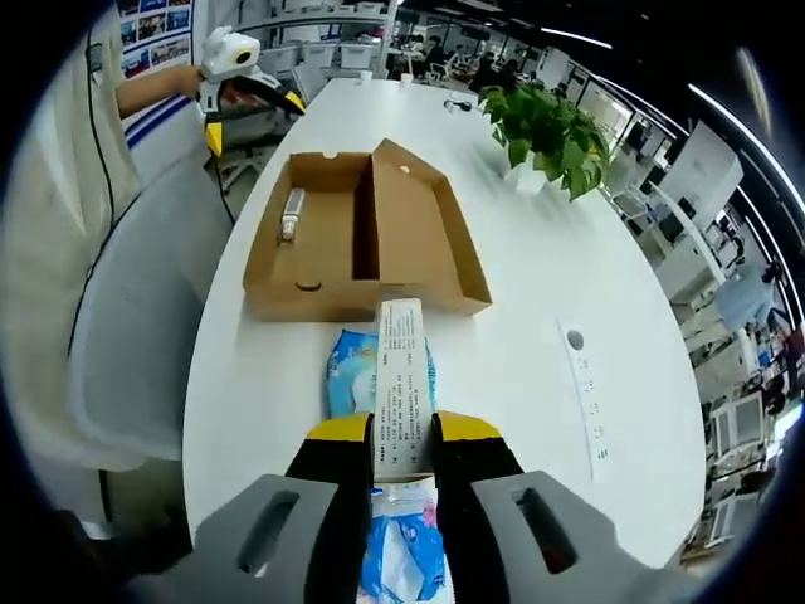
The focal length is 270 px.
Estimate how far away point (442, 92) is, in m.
1.186
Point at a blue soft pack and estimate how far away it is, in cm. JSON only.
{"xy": [355, 374], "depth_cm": 26.7}
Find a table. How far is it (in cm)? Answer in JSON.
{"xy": [528, 315], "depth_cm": 39.9}
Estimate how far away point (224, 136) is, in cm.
121.7
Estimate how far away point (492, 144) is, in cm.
78.9
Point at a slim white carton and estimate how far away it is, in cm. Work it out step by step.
Pixel: (403, 384)
Edges: (375, 392), (433, 392)
Apparent span = 433 - 375 = 58 px
True span ≈ 2.8 cm
Distance from the camera = focal length * true span / apparent span = 270 * 2.8 / 58 = 13.0 cm
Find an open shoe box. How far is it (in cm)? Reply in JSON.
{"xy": [359, 239], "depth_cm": 42.0}
